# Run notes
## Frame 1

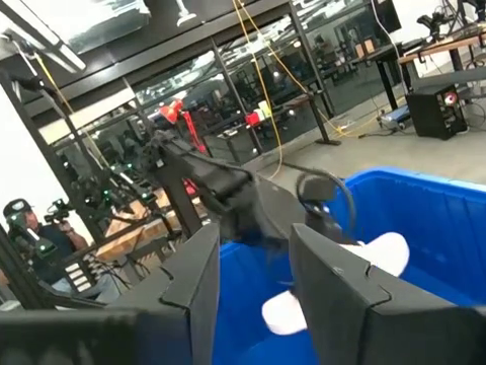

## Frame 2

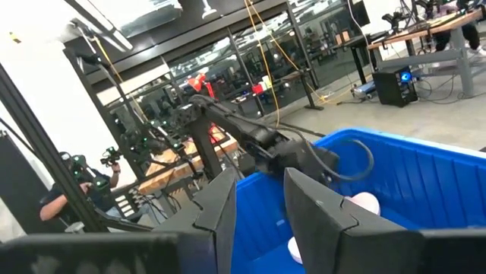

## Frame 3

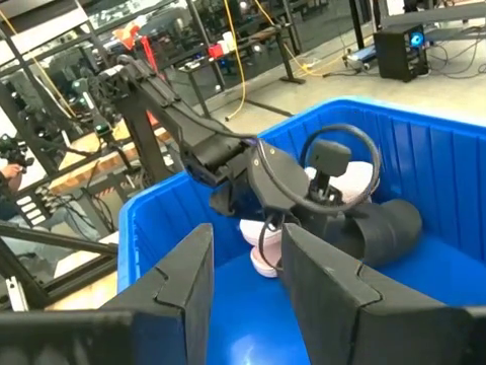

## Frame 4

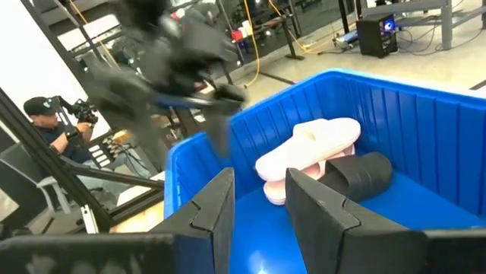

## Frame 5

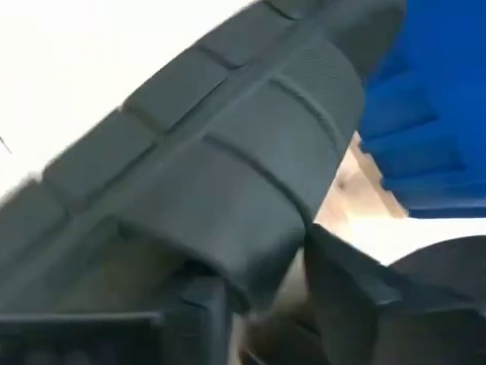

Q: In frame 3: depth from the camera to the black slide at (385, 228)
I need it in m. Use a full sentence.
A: The black slide at (385, 228) sits 0.45 m from the camera.
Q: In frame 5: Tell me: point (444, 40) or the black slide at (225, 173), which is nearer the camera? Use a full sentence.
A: Between the black slide at (225, 173) and point (444, 40), the nearer to the camera turns out to be the black slide at (225, 173).
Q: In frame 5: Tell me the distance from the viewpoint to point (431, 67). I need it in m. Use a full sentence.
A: Point (431, 67) is at a depth of 0.18 m.
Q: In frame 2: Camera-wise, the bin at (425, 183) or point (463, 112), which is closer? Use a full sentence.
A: Of point (463, 112) and the bin at (425, 183), the one nearer the lens is the bin at (425, 183).
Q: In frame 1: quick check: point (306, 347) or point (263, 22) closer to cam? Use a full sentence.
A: Weighing point (306, 347) against point (263, 22) for camera distance, the nearer is point (306, 347).
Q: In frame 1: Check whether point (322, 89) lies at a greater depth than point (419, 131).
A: yes
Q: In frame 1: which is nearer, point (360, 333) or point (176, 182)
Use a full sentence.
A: Out of point (360, 333) and point (176, 182), closest to the camera is point (360, 333).
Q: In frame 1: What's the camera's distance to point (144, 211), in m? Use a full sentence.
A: The range from the camera to point (144, 211) is 2.03 m.
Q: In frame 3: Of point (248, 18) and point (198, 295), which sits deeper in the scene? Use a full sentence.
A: Given point (248, 18) and point (198, 295), the farther one from the lens is point (248, 18).
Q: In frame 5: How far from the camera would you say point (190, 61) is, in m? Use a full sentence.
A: The distance from the camera to point (190, 61) is 0.10 m.
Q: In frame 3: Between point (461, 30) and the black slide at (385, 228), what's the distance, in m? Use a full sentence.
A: Going straight from point (461, 30) to the black slide at (385, 228) covers 3.62 m.
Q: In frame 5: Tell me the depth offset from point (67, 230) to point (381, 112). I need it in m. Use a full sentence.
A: Point (381, 112) sits deeper in the scene than point (67, 230), by 0.12 m.
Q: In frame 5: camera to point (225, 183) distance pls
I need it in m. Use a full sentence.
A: Seen from the camera, point (225, 183) lies at a depth of 0.09 m.
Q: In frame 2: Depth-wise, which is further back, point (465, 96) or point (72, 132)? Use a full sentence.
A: Checking point (465, 96) against point (72, 132), the farther from the camera turns out to be point (465, 96).
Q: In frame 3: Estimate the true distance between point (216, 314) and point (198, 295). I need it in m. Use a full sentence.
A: The straight-line distance between point (216, 314) and point (198, 295) is 0.50 m.
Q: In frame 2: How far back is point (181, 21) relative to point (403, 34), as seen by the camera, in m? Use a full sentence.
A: Taking point (403, 34) as the reference, point (181, 21) is farther away by 1.80 m.
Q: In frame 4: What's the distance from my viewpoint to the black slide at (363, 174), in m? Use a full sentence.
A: Relative to the camera, the black slide at (363, 174) sits at a depth of 0.46 m.
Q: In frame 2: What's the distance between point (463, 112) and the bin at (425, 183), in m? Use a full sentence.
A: The straight-line distance between point (463, 112) and the bin at (425, 183) is 2.88 m.
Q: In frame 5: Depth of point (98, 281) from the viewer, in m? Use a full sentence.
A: The distance between the lens and point (98, 281) is 0.09 m.
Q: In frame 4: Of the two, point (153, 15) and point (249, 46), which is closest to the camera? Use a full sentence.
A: Comparing point (153, 15) with point (249, 46), the nearer to the camera is point (153, 15).
